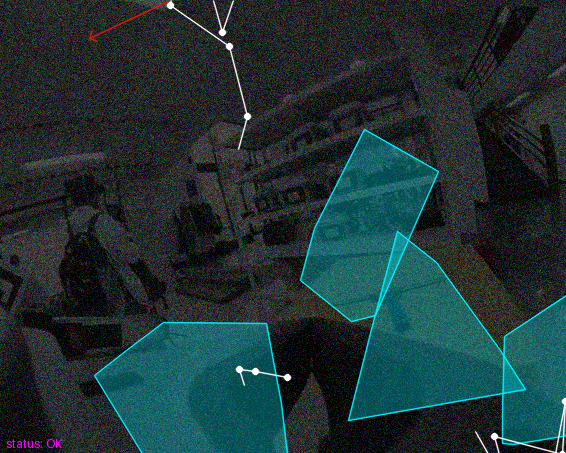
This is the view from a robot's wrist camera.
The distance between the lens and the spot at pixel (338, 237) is 1.60 metres.
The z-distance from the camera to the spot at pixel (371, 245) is 1.29 metres.
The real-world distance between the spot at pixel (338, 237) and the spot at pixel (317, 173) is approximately 0.81 metres.
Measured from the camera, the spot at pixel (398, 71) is 1.01 metres away.
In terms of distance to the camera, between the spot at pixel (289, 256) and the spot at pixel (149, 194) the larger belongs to the spot at pixel (149, 194).
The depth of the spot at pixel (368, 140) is 1.44 metres.
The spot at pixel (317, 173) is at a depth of 2.01 metres.
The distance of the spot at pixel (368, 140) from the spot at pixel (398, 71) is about 0.61 metres.
